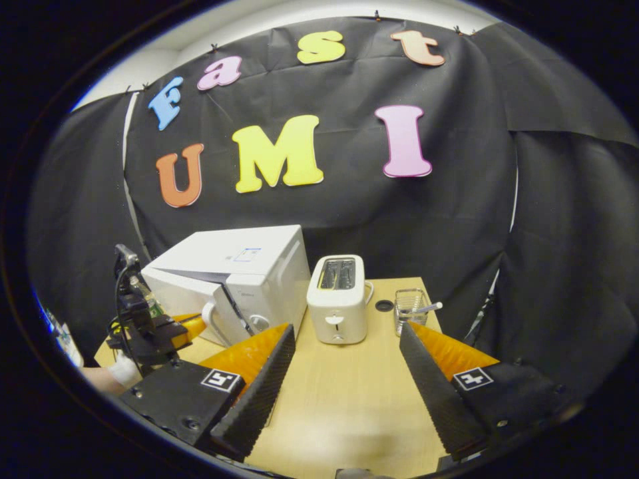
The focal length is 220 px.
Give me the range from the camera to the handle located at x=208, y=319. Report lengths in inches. 12.7
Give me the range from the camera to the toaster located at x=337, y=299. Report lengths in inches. 16.3
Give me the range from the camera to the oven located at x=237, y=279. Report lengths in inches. 14.7
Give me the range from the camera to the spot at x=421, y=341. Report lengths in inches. 4.0
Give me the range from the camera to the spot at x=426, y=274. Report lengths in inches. 30.7
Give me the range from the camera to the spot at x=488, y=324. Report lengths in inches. 31.3
